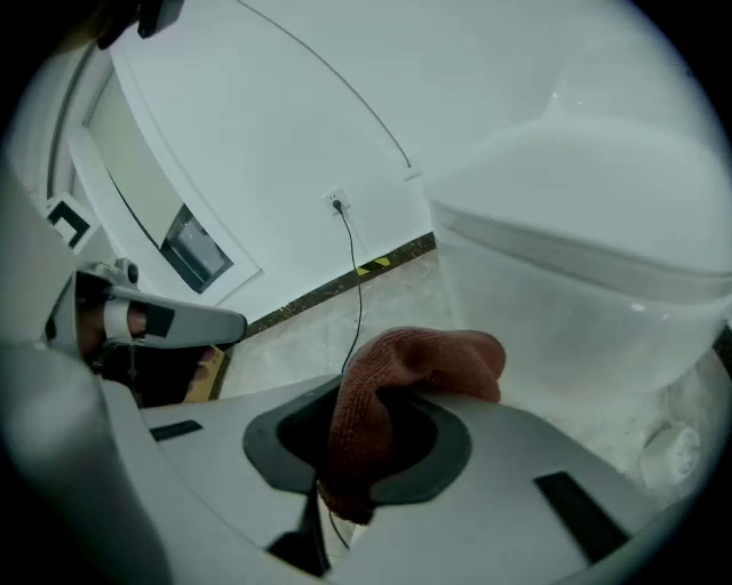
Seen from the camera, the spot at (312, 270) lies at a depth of 33.7 inches.
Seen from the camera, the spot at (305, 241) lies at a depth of 30.6 inches.
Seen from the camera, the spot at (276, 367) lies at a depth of 29.4 inches.
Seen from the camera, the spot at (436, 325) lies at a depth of 20.8 inches.
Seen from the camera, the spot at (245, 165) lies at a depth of 22.0 inches.
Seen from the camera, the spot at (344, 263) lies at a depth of 33.3 inches.
